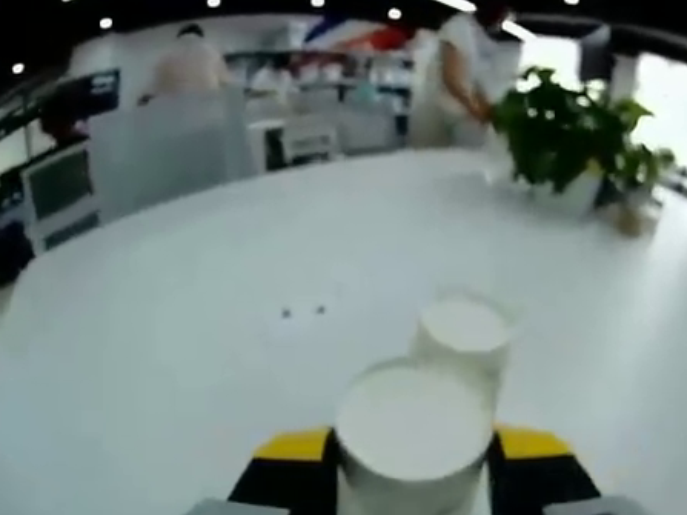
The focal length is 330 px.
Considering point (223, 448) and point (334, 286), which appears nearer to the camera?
point (223, 448)

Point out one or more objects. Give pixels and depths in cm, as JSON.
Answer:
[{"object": "potted green plant", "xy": [569, 128], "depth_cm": 43.1}, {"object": "white paper cup", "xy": [411, 428], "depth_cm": 8.9}, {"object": "white table", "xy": [154, 358], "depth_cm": 26.0}]

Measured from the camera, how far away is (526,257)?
0.391 meters

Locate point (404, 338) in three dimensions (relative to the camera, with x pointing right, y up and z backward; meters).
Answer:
(0.052, -0.070, -0.271)

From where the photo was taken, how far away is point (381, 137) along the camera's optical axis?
276.7 cm

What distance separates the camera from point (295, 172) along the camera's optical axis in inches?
33.02

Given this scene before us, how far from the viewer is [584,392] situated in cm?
19.1

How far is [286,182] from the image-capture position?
2.490 feet

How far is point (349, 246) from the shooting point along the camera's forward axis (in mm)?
432

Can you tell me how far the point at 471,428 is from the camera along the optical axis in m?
0.084

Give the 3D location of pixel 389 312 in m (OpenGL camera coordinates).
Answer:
(0.043, -0.052, -0.305)

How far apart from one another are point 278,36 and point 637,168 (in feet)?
16.986

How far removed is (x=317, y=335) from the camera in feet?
0.922

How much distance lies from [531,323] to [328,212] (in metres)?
0.372

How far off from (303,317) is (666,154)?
4.464 metres

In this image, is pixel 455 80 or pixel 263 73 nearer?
pixel 455 80

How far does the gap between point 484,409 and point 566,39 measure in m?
6.110

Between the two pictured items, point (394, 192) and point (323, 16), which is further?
point (323, 16)
